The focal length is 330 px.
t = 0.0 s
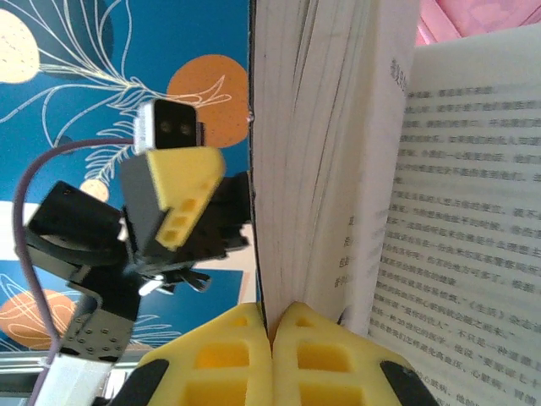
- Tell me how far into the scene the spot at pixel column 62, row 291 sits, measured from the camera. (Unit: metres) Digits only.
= 0.633
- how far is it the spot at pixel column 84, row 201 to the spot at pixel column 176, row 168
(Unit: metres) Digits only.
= 0.141
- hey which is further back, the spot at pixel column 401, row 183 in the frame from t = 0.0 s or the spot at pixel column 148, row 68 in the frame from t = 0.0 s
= spot at pixel column 148, row 68 in the frame from t = 0.0 s
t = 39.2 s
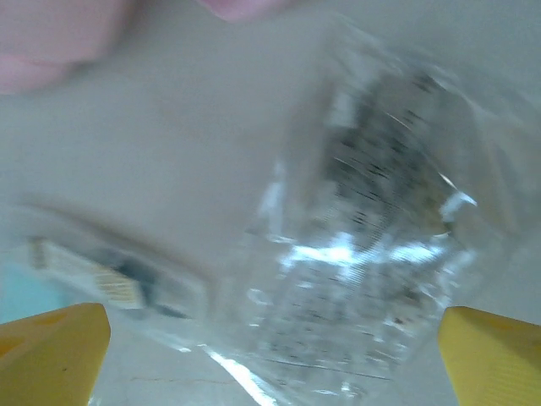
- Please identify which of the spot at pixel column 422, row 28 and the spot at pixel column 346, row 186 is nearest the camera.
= spot at pixel column 422, row 28
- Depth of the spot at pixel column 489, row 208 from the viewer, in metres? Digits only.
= 0.110
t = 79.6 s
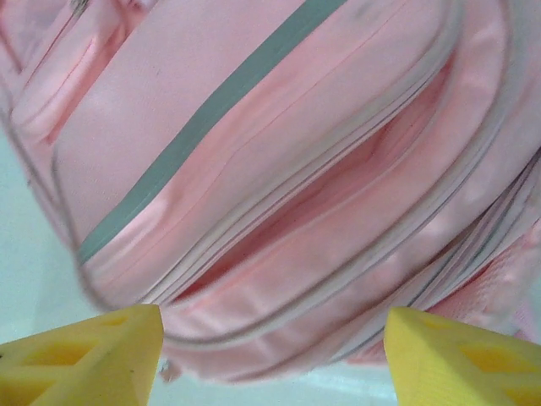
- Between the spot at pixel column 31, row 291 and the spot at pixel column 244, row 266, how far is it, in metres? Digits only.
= 0.355
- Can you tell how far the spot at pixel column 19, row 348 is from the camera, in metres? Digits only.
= 0.067
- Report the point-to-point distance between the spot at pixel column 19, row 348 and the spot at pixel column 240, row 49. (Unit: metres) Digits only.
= 0.157
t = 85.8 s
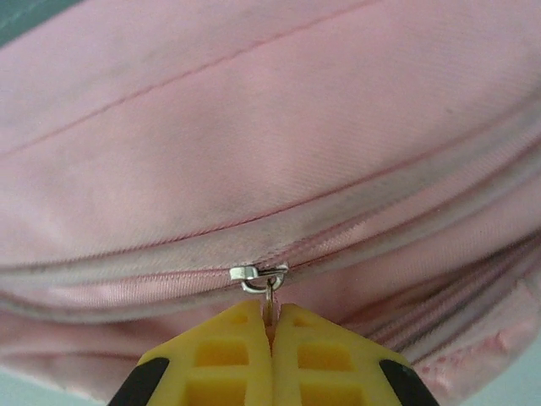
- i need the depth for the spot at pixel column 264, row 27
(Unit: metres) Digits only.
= 0.101
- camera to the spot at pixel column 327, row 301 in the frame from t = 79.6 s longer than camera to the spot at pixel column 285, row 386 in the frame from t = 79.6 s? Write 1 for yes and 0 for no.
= 0
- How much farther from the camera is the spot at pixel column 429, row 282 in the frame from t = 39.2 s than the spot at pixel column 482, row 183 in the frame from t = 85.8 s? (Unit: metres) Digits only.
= 0.026
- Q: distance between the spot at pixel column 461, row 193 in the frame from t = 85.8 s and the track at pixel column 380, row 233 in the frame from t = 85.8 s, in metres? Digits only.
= 0.027
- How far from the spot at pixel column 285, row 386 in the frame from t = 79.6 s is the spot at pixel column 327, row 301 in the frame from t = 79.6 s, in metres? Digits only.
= 0.133
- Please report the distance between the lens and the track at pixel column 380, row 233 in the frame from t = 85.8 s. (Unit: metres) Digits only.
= 0.104
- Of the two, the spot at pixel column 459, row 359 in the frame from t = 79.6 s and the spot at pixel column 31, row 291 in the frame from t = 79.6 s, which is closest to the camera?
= spot at pixel column 459, row 359 in the frame from t = 79.6 s
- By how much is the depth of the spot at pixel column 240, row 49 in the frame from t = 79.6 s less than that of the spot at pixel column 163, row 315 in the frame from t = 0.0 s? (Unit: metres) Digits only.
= 0.572
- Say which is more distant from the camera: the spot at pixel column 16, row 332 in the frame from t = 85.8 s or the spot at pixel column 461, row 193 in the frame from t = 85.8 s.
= spot at pixel column 16, row 332 in the frame from t = 85.8 s
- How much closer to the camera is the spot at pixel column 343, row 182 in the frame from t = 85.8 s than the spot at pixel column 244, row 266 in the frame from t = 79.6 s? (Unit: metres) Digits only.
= 0.070
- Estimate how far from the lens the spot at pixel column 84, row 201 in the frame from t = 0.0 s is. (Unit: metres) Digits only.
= 0.270
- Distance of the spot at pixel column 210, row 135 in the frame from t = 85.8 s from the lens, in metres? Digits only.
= 0.103
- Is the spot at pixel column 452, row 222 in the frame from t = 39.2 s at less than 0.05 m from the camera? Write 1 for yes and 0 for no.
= 0
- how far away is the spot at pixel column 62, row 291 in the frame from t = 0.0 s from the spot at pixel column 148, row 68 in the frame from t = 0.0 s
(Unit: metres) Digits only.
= 0.448
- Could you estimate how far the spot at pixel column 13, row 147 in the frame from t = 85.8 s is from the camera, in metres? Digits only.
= 0.112
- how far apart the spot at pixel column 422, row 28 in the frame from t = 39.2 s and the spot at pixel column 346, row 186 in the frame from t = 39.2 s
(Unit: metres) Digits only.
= 0.056
